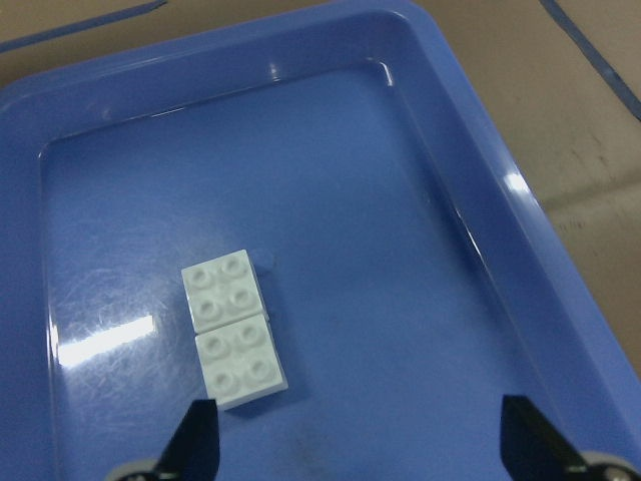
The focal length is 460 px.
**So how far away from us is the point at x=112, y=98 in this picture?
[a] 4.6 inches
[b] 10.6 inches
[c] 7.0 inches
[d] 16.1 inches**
b

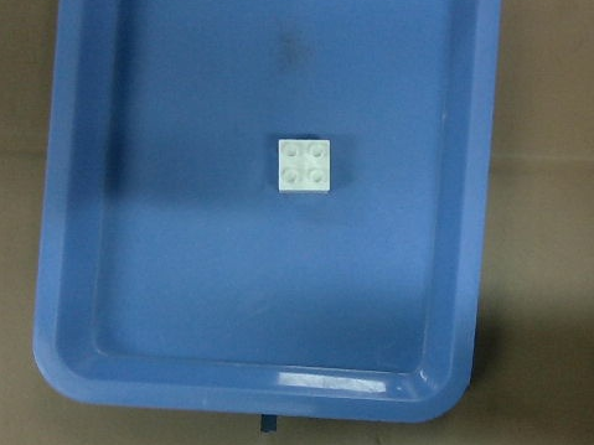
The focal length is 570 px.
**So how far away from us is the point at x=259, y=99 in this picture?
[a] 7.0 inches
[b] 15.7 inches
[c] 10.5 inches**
b

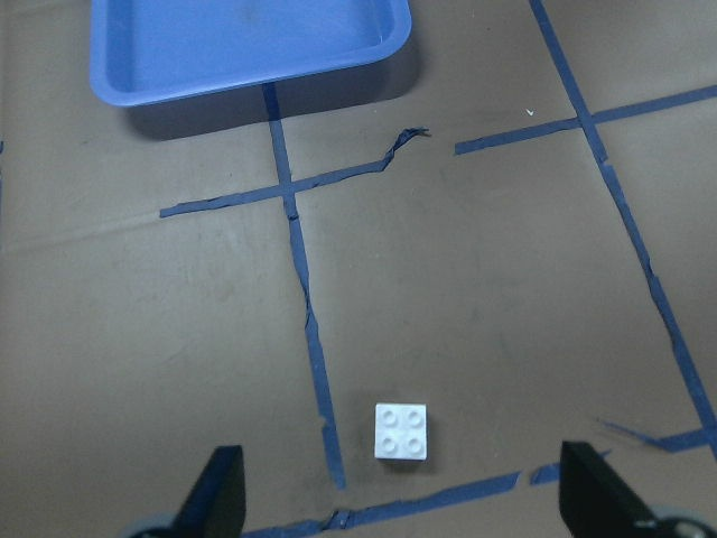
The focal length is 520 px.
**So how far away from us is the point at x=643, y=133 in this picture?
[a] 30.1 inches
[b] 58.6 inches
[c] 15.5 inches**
c

